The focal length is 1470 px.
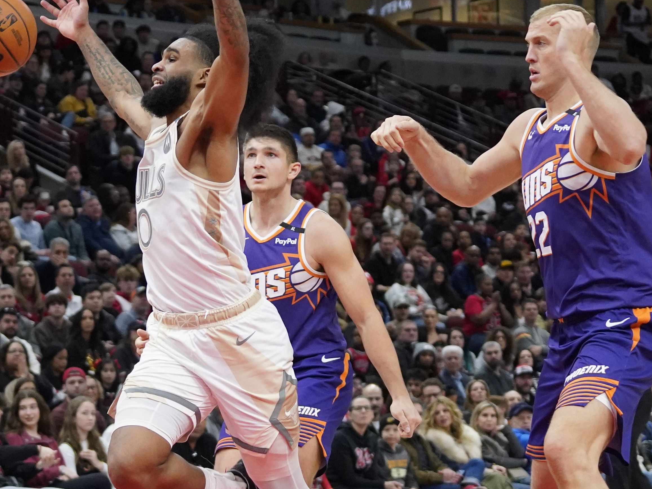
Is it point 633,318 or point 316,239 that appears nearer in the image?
point 633,318

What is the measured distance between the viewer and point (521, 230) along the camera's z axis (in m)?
19.2

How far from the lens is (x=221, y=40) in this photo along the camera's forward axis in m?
4.49

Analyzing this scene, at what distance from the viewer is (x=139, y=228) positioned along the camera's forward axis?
4879 mm

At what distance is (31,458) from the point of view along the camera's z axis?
35.1 ft

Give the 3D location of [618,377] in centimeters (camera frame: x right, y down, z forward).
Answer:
(89, 40, 440)

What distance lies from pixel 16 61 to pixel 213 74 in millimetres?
2220

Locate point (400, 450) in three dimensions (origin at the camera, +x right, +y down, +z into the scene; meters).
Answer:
(0.61, 1.71, 12.13)

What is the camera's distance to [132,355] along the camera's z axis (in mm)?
12273

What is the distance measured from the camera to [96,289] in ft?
43.3

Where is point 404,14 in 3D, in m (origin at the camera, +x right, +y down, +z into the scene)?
(1.70, -4.97, 31.91)

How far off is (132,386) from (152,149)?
2.53 ft

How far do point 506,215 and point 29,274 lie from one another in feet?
30.7

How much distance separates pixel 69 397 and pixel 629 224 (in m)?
7.46

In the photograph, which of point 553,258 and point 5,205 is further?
point 5,205

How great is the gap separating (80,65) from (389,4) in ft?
42.5

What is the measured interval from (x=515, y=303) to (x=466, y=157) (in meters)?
7.28

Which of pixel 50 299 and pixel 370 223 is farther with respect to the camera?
pixel 370 223

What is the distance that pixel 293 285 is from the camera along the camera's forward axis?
5755mm

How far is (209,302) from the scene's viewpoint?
473 centimetres

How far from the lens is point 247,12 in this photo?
27073mm

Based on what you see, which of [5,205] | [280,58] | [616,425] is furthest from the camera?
[5,205]

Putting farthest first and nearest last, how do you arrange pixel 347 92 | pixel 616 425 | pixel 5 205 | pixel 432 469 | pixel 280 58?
pixel 347 92 > pixel 5 205 > pixel 432 469 > pixel 280 58 > pixel 616 425
